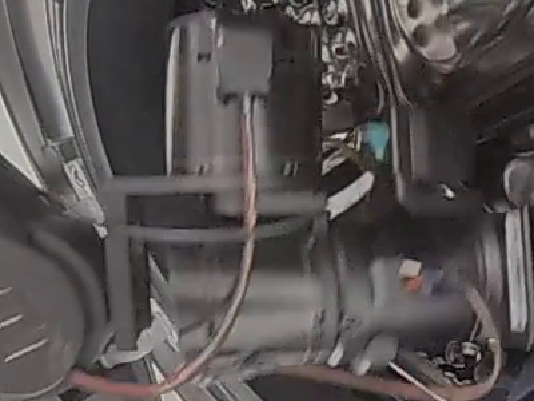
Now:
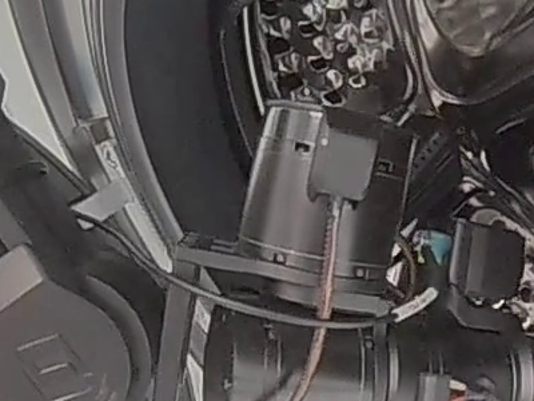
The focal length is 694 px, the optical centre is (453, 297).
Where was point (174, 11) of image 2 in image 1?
[136, 35]
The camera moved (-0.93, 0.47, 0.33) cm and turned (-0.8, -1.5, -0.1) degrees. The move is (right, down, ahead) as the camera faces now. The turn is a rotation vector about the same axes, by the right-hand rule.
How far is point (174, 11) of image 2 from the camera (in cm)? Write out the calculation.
Match in image 1: (136, 35)
Lens distortion: too large to triangulate
Depth by eye ≈ 25.2 cm
